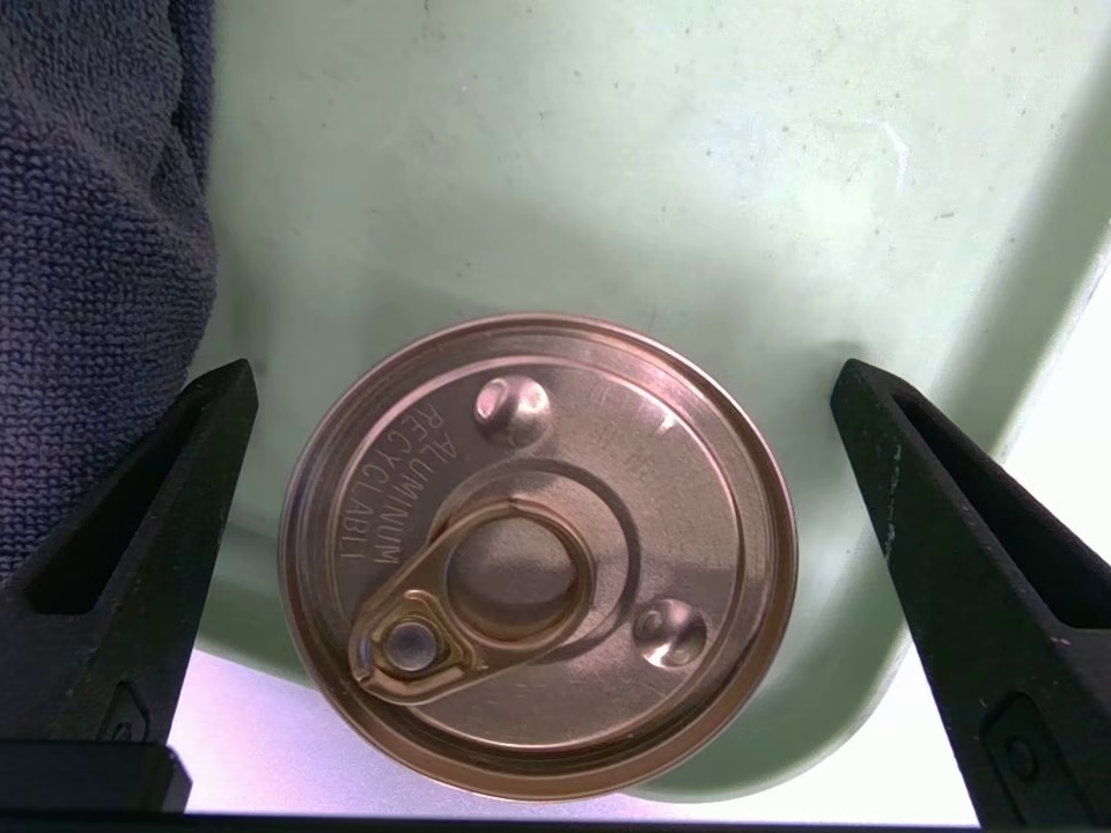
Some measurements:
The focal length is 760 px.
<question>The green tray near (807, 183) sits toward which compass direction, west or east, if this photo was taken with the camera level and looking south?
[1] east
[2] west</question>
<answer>2</answer>
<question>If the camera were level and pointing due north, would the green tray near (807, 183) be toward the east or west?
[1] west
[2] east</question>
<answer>2</answer>
